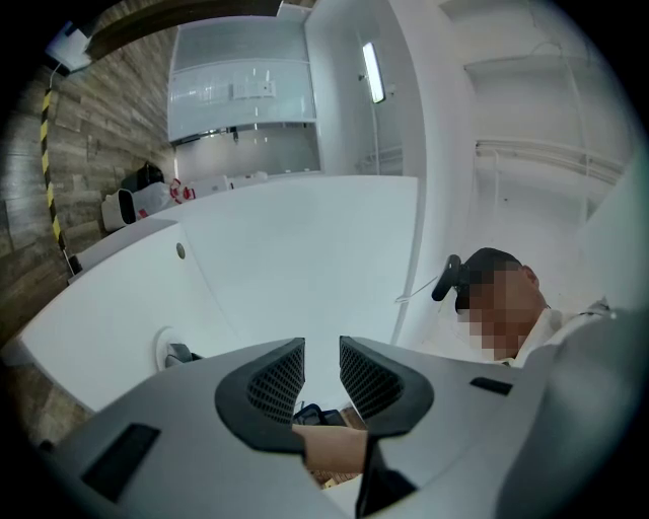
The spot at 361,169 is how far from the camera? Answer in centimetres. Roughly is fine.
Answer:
237
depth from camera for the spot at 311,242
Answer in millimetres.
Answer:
722
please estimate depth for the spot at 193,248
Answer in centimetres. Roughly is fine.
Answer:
50
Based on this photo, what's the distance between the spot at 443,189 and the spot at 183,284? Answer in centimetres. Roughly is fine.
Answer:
165
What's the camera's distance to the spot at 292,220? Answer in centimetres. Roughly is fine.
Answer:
65
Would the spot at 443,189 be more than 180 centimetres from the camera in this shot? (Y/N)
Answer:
N
